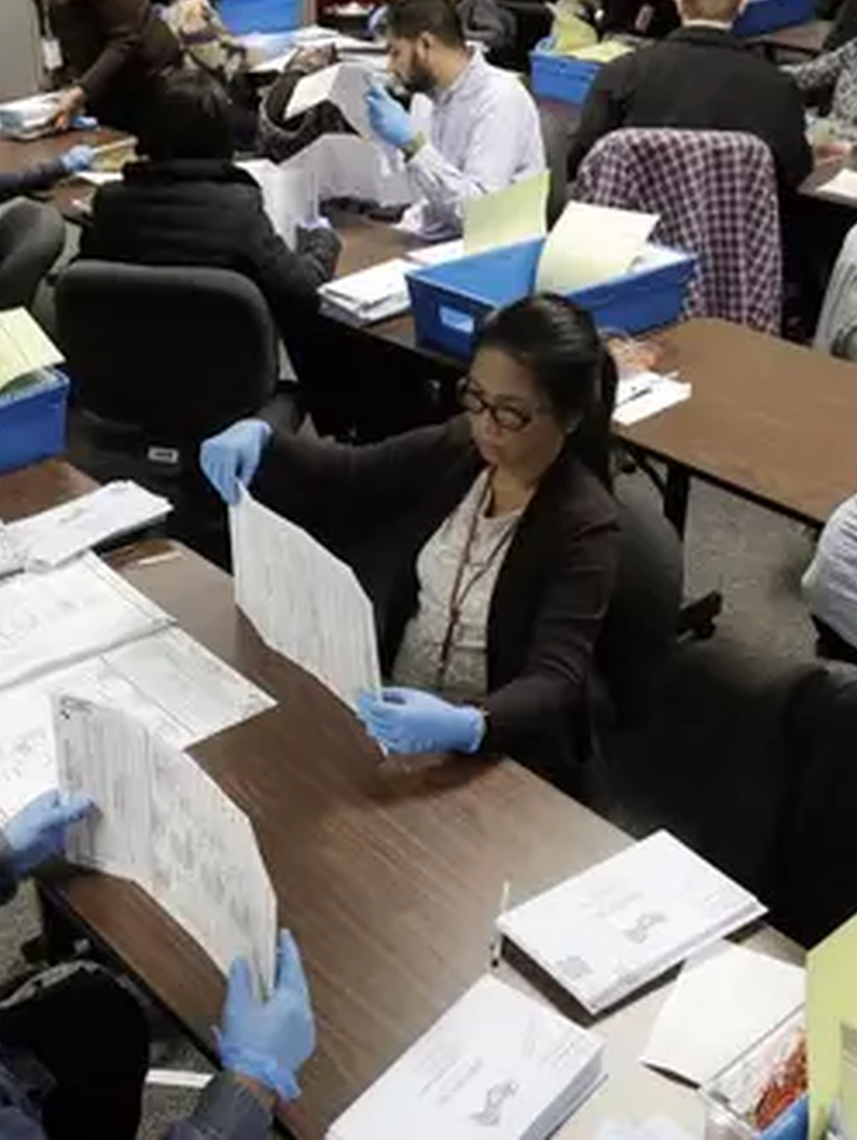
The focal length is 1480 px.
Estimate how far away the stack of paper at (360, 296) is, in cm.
318.4
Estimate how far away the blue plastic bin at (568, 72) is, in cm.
478.1
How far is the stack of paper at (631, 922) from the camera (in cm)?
148.6
